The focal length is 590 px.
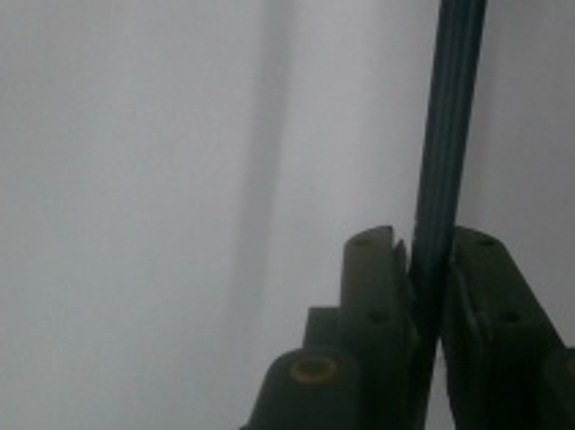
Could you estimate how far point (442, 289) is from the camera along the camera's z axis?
0.309 ft

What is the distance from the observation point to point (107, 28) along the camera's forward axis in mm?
173

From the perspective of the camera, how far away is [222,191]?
6.28 inches

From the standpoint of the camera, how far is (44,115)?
168 mm

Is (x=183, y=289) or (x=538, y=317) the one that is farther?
(x=183, y=289)

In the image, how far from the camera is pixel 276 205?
15.7 cm

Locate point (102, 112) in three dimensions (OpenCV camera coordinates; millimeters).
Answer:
(-49, -27, 167)

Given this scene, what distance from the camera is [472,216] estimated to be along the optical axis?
5.99 inches

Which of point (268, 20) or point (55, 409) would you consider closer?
point (55, 409)

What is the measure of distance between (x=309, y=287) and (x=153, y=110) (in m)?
0.064

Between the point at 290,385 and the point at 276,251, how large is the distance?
8.7cm

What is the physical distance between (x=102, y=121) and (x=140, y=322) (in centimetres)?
5.5

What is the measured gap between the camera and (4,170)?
0.165 meters

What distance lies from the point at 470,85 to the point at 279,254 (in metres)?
0.082

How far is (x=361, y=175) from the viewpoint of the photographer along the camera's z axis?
15.8 cm

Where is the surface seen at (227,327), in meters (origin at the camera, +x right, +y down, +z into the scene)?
(-0.015, 0.029, 0.151)

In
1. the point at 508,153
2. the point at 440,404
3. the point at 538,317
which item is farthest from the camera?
the point at 508,153

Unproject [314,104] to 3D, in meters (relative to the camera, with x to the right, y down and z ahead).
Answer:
(0.008, -0.030, 0.163)

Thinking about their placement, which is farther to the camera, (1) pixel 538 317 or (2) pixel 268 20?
(2) pixel 268 20

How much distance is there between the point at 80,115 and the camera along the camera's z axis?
167 mm

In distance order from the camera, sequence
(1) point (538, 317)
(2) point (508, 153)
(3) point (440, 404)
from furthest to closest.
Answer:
1. (2) point (508, 153)
2. (3) point (440, 404)
3. (1) point (538, 317)

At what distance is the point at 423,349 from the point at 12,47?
0.142 m

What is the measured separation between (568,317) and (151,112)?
123 millimetres
